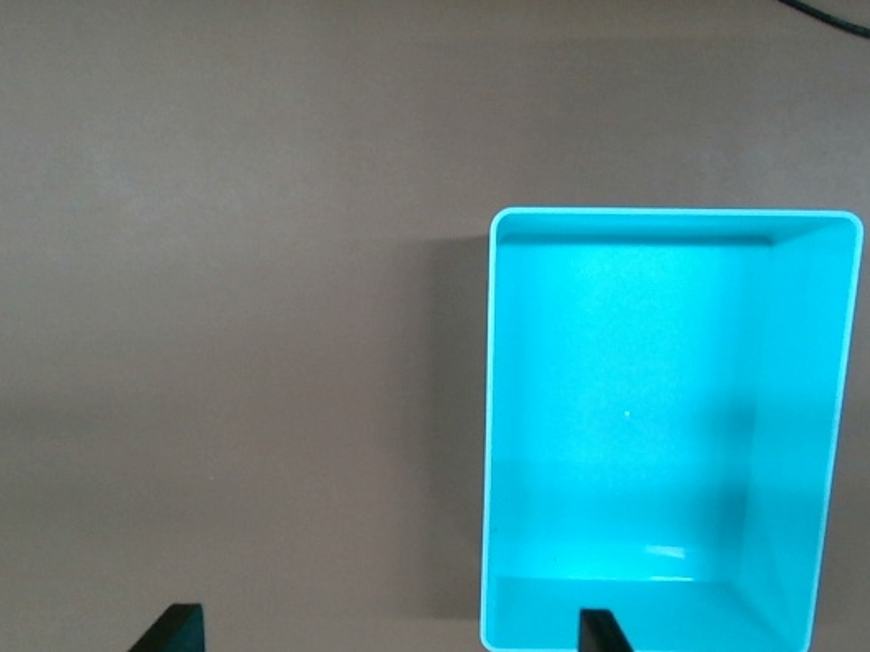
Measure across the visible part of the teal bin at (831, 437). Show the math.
Physical span ≈ 23.5 cm
Edges: (486, 427), (837, 437)
Span in the image = √((837 - 486)² + (437 - 427)²) = 351 px
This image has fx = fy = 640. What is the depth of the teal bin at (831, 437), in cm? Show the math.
Distance from the camera = focal length · physical span / span in the image = 640 · 23.5 / 351 = 42.8 cm
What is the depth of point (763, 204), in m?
0.47
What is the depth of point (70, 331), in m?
0.50
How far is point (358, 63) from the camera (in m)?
0.45
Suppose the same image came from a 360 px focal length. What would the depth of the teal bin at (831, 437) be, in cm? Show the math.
Distance from the camera = focal length · physical span / span in the image = 360 · 23.5 / 351 = 24.1 cm
